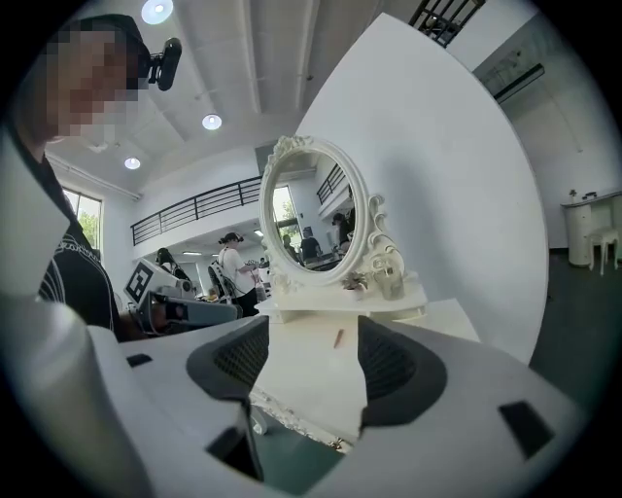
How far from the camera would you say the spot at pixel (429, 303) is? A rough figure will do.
about 42 cm
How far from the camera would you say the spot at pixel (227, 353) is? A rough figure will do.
about 5 cm
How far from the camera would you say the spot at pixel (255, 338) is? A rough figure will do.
about 7 cm
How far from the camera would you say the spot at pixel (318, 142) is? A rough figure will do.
about 53 cm
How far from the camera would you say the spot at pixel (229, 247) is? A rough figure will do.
about 189 cm
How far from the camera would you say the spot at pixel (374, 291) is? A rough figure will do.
about 48 cm
